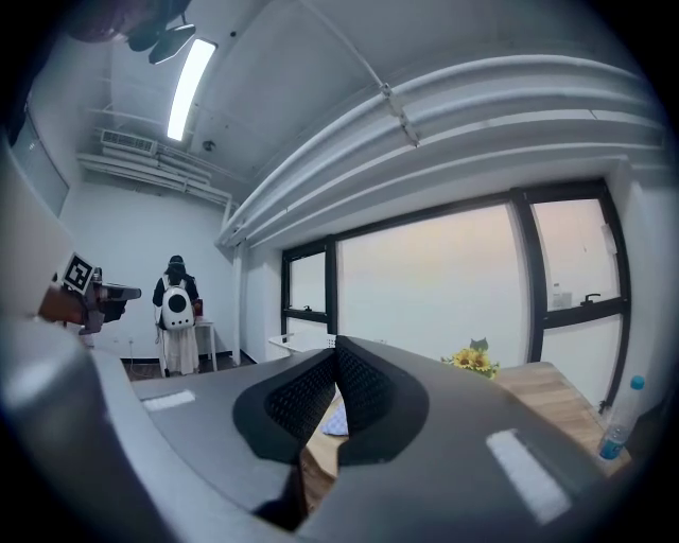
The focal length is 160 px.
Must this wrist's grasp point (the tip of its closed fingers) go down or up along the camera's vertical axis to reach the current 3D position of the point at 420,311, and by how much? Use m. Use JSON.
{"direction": "down", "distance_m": 0.260}

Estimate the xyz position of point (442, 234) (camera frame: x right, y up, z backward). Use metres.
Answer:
(0.774, 0.267, -1.070)

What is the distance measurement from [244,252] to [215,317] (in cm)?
119.4

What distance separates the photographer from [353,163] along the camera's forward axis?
0.917 m

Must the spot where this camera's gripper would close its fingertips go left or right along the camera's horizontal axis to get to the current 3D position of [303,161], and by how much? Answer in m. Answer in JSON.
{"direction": "left", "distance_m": 0.219}

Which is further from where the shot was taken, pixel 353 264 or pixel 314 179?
pixel 353 264

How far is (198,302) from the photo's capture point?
2.009 metres

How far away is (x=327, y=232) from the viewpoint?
1.604 m

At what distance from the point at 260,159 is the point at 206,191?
966 millimetres

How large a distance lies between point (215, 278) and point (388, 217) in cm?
273.6

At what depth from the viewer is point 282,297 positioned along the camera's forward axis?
7.014 ft

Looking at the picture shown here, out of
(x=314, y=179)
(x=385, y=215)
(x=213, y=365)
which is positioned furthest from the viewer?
(x=213, y=365)

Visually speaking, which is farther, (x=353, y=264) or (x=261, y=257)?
(x=261, y=257)

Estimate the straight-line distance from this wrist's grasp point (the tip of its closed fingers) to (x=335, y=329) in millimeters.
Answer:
1547

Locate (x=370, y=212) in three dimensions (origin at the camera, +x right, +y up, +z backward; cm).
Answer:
(24.0, 45.1, -119.6)

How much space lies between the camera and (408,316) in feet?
3.879

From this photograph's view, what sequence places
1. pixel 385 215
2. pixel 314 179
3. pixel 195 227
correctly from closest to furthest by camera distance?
pixel 314 179 → pixel 385 215 → pixel 195 227

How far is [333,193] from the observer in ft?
4.239

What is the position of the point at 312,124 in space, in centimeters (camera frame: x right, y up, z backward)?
(-33.4, 176.9, -152.8)

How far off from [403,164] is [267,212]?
1.285 metres

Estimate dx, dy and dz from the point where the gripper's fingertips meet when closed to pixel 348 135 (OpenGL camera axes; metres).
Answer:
(0.052, 0.770, -0.592)

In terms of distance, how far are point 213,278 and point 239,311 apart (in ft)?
2.453

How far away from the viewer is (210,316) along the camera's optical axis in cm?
214.5

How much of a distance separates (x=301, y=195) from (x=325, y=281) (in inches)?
33.84

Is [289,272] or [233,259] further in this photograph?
[233,259]

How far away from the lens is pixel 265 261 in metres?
2.034

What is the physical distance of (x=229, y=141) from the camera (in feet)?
5.106
